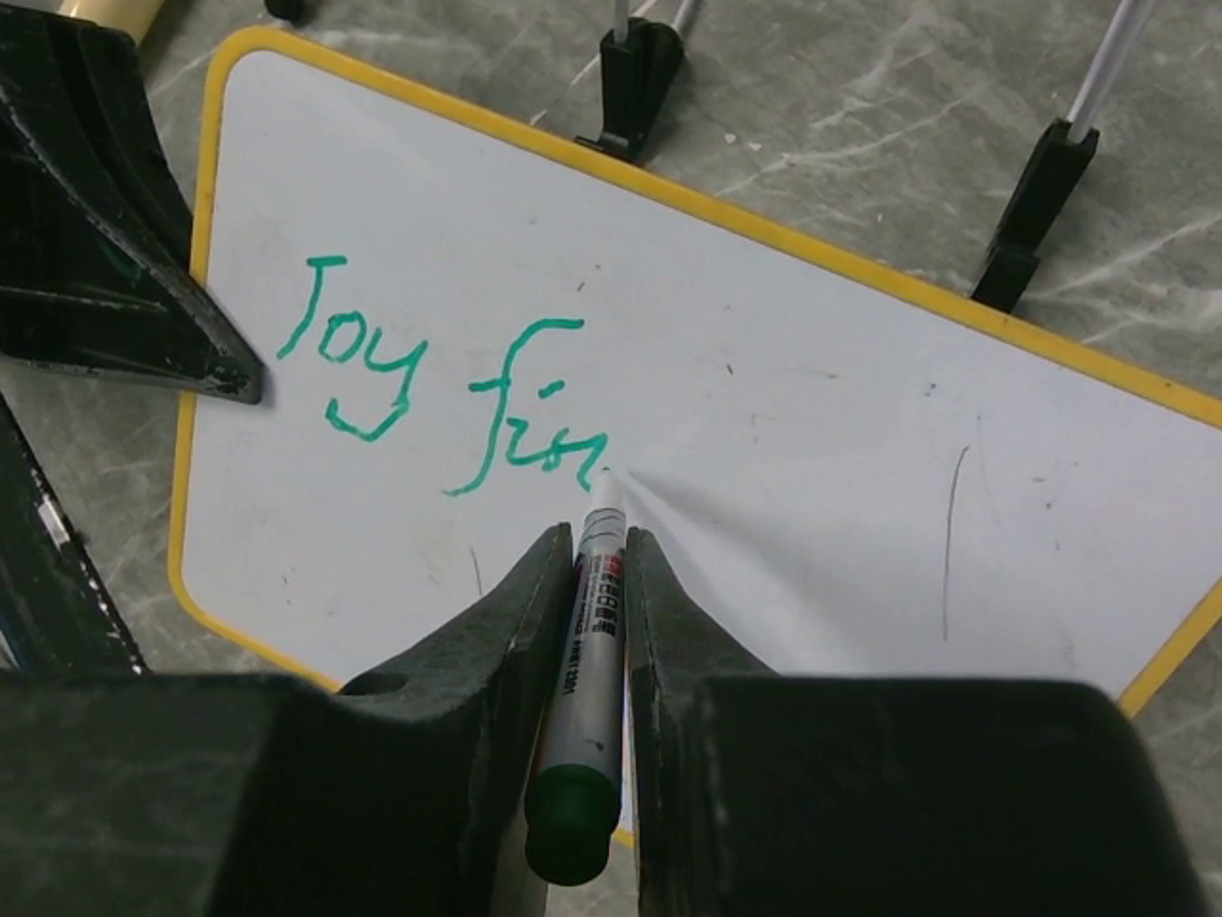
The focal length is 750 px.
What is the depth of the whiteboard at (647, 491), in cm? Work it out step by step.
Real size ≈ 27.9 cm
Edges: (244, 336), (1155, 686)
Size in the image = sqrt((1155 - 244)^2 + (686 - 336)^2) = 976 px
Depth = focal length * real size / size in the image = 750 * 27.9 / 976 = 21.4 cm
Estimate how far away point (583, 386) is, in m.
0.21
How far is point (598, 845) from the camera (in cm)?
7.8
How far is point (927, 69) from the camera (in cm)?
27.2
